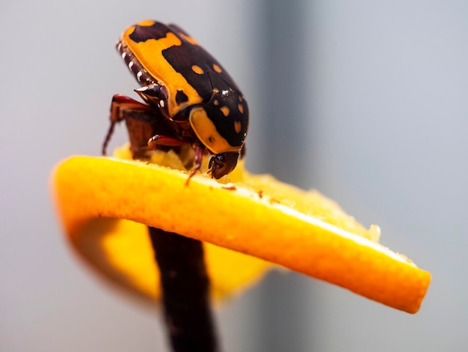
nearer item, the spot at column 413, row 294 vs the spot at column 200, row 293 = spot at column 413, row 294
nearer item, the spot at column 462, row 18 vs the spot at column 252, row 213 = spot at column 252, row 213
depth of the orange peel (millimetres) = 91
3D dist the orange peel seen at column 223, row 228 to the beetle seen at column 182, row 96 (millimetres) = 22
the beetle seen at column 182, row 96 camera depth (millimetres) = 105
true distance the spot at column 413, row 294 to the spot at column 200, row 293 (millimetres) = 39
Euclidean distance the spot at column 252, row 213 to the spot at column 462, row 18 (millimetres) = 68
